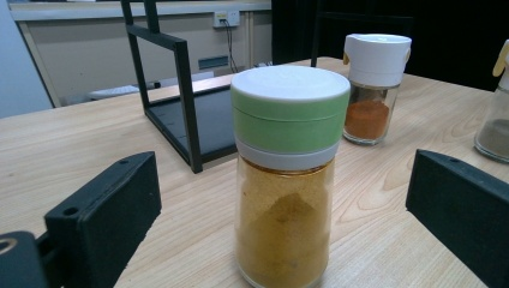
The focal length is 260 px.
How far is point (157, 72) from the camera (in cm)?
167.1
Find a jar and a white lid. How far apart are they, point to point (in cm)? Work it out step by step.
Jar: at (288, 99), depth ≈ 11.5 cm
White lid: at (377, 52), depth ≈ 30.1 cm
Difference in the image plane ≈ 15.4 cm
Depth difference = 30.1 - 11.5 = 18.6 cm
Straight-line distance = sqrt(difference in the image plane^2 + depth difference^2) = sqrt(15.4^2 + 18.6^2) = 24.1 cm
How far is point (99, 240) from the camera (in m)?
0.060
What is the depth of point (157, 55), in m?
1.627
